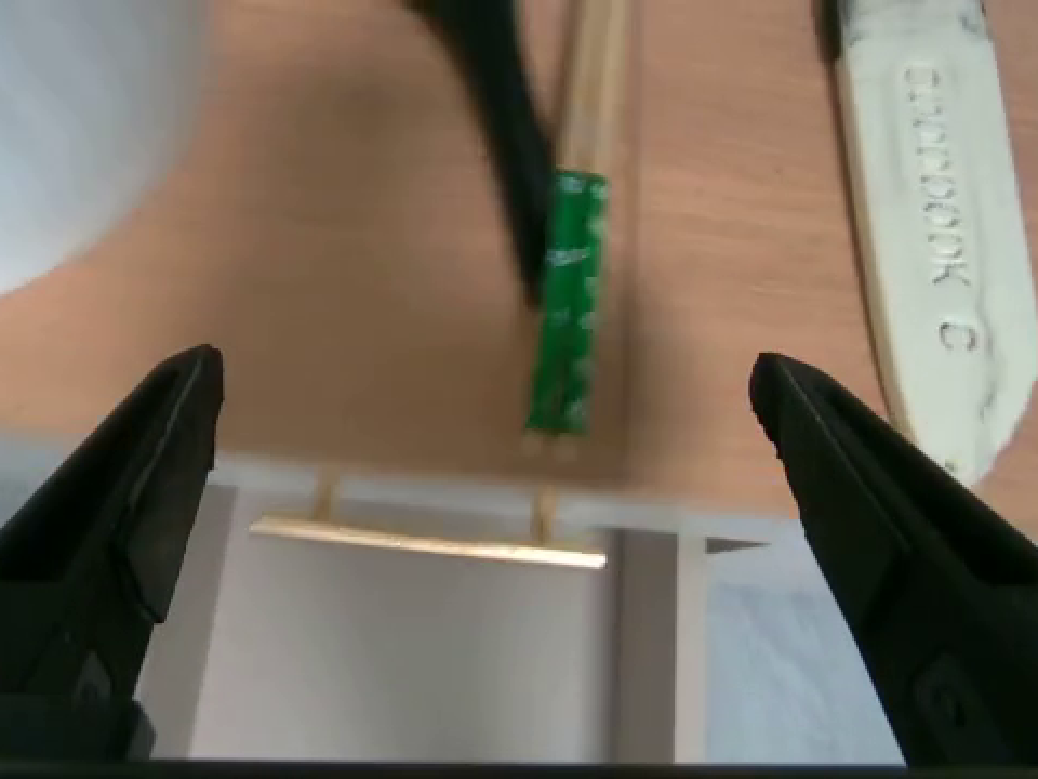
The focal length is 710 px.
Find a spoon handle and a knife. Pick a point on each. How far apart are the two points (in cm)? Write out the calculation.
Spoon handle: at (496, 130), depth ≈ 21.6 cm
Knife: at (939, 239), depth ≈ 20.9 cm
Difference across the image ≈ 13.7 cm
Depth difference = 21.6 - 20.9 = 0.7 cm
Total distance = sqrt(difference across the image^2 + depth difference^2) = sqrt(13.7^2 + 0.7^2) = 13.7 cm
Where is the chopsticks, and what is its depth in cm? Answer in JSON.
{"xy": [574, 304], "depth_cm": 20.3}
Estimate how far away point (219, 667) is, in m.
0.546
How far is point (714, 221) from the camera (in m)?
0.223
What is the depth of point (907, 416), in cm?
19.9
